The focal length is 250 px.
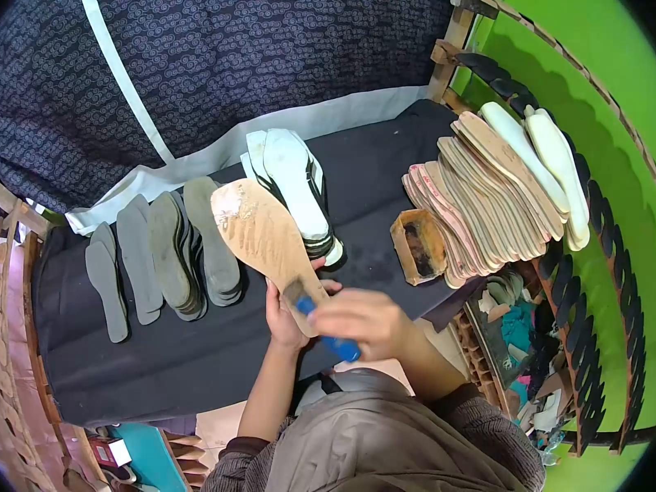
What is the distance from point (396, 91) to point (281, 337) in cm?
88.6

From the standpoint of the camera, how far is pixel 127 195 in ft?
1.877

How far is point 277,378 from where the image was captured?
32.6cm

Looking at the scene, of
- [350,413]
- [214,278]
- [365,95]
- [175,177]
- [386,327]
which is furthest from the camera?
[365,95]

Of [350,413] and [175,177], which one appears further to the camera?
[175,177]

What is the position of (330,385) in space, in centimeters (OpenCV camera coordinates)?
(0.8, 26.1, 42.1)

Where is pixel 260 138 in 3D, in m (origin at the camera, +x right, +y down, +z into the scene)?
(-0.136, -0.219, 0.468)

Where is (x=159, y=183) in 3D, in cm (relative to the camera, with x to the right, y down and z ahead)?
(-50.2, -18.6, 61.6)

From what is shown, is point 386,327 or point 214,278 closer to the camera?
point 386,327

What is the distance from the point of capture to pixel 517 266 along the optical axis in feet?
2.491

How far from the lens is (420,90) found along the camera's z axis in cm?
80.0

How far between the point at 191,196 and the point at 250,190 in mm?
209

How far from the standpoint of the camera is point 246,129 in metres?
0.643

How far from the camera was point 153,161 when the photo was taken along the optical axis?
20.53 inches

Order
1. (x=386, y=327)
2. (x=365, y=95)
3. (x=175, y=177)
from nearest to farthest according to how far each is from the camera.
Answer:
(x=386, y=327)
(x=175, y=177)
(x=365, y=95)

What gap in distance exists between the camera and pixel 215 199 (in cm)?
30.0

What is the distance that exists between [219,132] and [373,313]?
0.618 metres

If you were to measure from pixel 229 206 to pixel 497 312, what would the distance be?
2.749 feet

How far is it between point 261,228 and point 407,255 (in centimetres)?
24.6

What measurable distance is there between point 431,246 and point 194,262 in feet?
1.467

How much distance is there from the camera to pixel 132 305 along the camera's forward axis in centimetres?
39.7

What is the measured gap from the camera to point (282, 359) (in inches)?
12.89
